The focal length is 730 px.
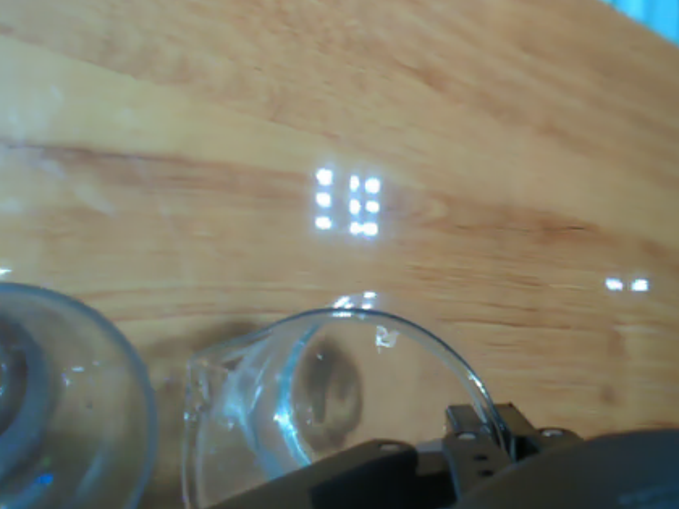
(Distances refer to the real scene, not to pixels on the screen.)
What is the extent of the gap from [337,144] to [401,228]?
0.220ft

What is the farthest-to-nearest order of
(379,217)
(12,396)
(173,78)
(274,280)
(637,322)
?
1. (637,322)
2. (379,217)
3. (274,280)
4. (173,78)
5. (12,396)

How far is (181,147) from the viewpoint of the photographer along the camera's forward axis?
366 millimetres

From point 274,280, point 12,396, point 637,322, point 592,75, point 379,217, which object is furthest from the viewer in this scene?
point 637,322

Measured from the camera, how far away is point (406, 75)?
44.5cm

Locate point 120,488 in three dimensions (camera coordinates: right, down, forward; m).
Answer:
(-0.067, 0.072, 0.227)

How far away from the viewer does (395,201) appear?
44.2 cm

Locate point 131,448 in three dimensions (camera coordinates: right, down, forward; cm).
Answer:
(-6.5, 6.0, 23.1)

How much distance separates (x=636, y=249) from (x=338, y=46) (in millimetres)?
308

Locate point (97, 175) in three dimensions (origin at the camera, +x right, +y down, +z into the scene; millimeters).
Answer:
(-112, -37, 344)

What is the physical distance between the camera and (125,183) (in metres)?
0.350

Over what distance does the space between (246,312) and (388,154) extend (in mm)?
131

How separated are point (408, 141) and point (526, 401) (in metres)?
0.203

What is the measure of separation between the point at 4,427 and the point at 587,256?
408 mm

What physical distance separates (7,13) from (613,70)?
0.428 metres

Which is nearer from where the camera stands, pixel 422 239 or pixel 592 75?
pixel 422 239

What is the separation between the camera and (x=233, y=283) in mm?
383

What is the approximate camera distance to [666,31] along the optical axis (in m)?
0.601

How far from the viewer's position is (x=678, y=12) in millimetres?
609

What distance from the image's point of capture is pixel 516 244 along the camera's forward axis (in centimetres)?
50.1

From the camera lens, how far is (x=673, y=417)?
60.9 cm

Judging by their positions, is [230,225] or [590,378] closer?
[230,225]
